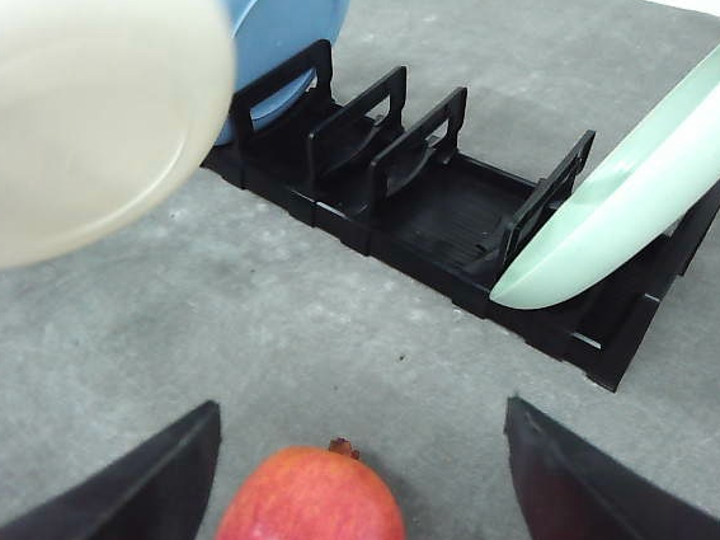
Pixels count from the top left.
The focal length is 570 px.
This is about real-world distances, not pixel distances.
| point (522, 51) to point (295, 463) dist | 47.8 centimetres. |
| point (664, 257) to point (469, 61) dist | 34.1 centimetres. |
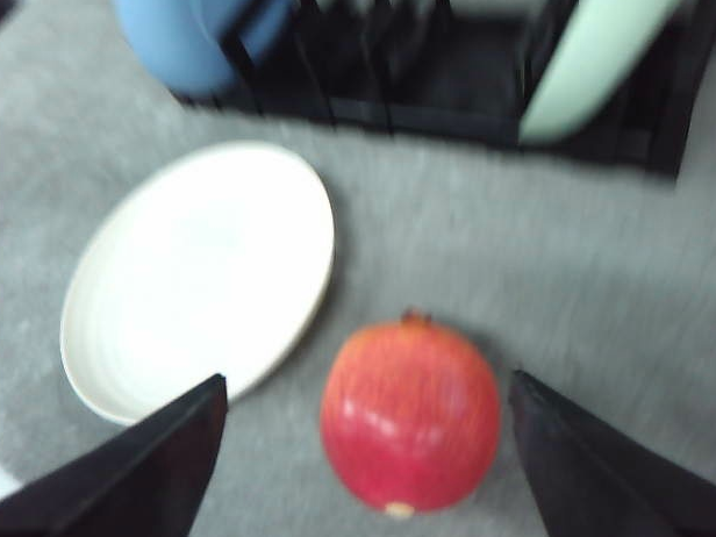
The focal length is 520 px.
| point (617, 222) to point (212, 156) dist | 27.7 centimetres. |
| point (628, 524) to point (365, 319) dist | 23.0 centimetres. |
